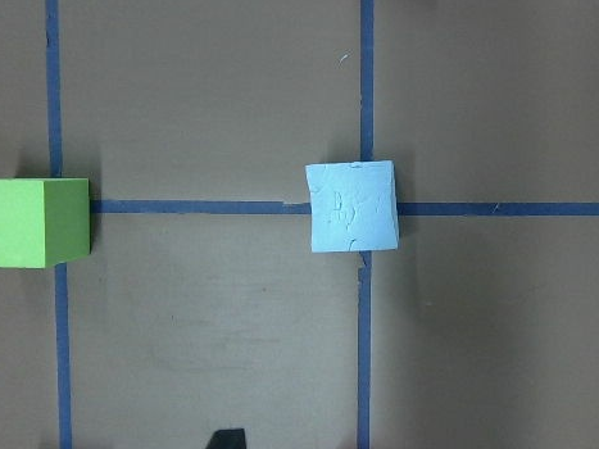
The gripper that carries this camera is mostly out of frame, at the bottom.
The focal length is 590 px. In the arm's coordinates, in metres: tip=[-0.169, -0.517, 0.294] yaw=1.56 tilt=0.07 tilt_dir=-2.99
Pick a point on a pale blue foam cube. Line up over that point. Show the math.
Pale blue foam cube: at (353, 194)
Spot straight below the gripper: (402, 283)
Gap right in the image: about -0.033 m
Gap up in the image: about 0.069 m
Image right, in the arm's axes = (cos(yaw), sin(yaw)) = (cos(1.56), sin(1.56)) = (0.011, 1.000)
Image up, in the arm's axes = (-sin(yaw), cos(yaw)) = (-1.000, 0.011)
Move = gap right * image right + gap up * image up = -0.033 * (0.011, 1.000) + 0.069 * (-1.000, 0.011) = (-0.069, -0.032) m
Goal = tip + move = (-0.169, -0.517) + (-0.069, -0.032) = (-0.238, -0.549) m
Distance to move = sqrt((-0.069)^2 + (-0.032)^2) = 0.076 m
Lined up before moving (within 0.02 m)? 0.076 >= 0.02, so no
